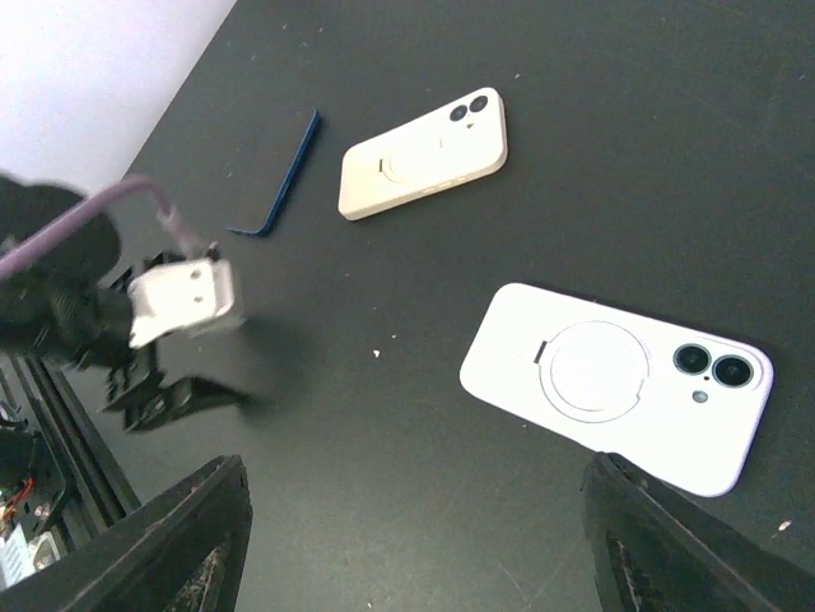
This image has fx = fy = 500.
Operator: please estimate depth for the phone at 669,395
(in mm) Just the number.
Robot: 247
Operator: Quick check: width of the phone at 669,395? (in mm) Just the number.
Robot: 76
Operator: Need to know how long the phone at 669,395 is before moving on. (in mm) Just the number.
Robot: 151
